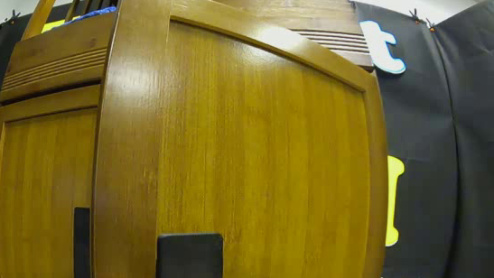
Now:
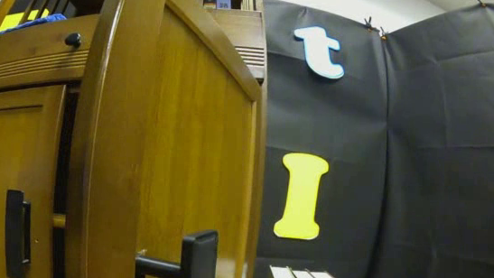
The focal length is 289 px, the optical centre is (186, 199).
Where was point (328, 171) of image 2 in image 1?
[404, 171]
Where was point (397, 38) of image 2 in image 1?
[446, 29]
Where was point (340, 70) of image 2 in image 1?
[401, 65]
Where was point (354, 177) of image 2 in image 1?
[429, 176]
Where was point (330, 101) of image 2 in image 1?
[397, 97]
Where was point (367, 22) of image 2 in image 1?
[413, 14]
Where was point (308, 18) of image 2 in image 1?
[359, 12]
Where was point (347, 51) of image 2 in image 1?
[403, 45]
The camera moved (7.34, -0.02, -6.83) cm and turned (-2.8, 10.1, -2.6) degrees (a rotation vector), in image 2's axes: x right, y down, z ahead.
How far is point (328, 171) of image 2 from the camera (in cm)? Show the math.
Match in image 1: (404, 171)
Lens distortion: too large to triangulate
Estimated depth ≈ 90.5 cm
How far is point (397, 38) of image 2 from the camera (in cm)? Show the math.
Match in image 1: (446, 29)
Lens distortion: too large to triangulate
Estimated depth ≈ 77.7 cm
